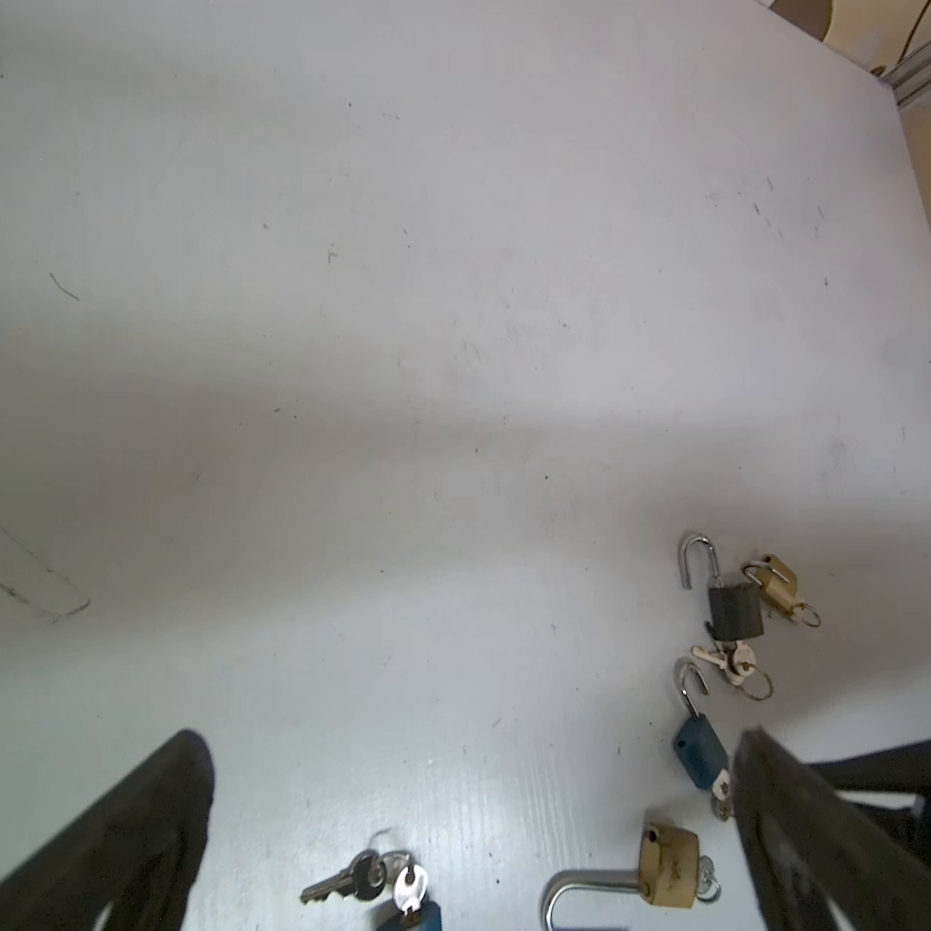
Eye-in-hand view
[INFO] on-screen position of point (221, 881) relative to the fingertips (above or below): below
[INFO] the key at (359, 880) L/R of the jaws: left
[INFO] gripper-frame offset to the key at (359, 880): left by 4cm, then down by 13cm, then forward by 5cm
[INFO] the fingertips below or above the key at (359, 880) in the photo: above
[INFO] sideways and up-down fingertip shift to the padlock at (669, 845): right by 9cm, then down by 17cm
